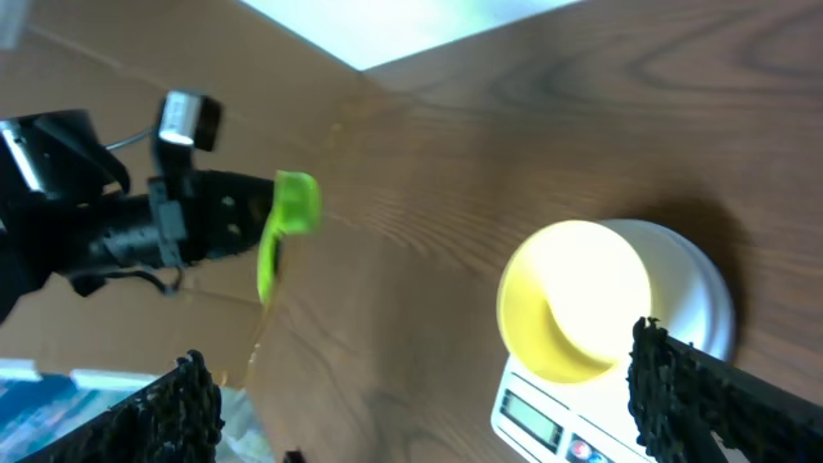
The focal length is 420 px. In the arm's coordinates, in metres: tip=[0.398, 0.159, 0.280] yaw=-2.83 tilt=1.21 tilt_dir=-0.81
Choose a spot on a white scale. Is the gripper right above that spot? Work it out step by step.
White scale: at (561, 422)
Spot straight below the gripper: (770, 456)
Gap right in the image ≈ -0.126 m
Gap up in the image ≈ 0.029 m
Image right, in the arm's axes = (cos(yaw), sin(yaw)) = (cos(-2.83), sin(-2.83)) = (-0.952, -0.307)
Image up, in the arm's axes = (-sin(yaw), cos(yaw)) = (0.307, -0.952)
Move = gap right × image right + gap up × image up = -0.126 × (-0.952, -0.307) + 0.029 × (0.307, -0.952) = (0.129, 0.011) m
Goal = tip + move = (0.398, 0.159) + (0.129, 0.011) = (0.527, 0.170) m
Distance to move = √(0.129² + 0.011²) = 0.129 m
Lined up (within 0.02 m)? 0.129 ≥ 0.02, so no
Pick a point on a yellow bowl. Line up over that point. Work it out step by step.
Yellow bowl: at (575, 291)
Spot straight below the gripper: (770, 456)
Gap right in the image ≈ -0.074 m
Gap up in the image ≈ 0.119 m
Image right, in the arm's axes = (cos(yaw), sin(yaw)) = (cos(-2.83), sin(-2.83)) = (-0.952, -0.307)
Image up, in the arm's axes = (-sin(yaw), cos(yaw)) = (0.307, -0.952)
Move = gap right × image right + gap up × image up = -0.074 × (-0.952, -0.307) + 0.119 × (0.307, -0.952) = (0.107, -0.091) m
Goal = tip + move = (0.398, 0.159) + (0.107, -0.091) = (0.505, 0.068) m
Distance to move = √(0.107² + (-0.091)²) = 0.140 m
Already lined up (within 0.02 m)? 0.140 ≥ 0.02, so no
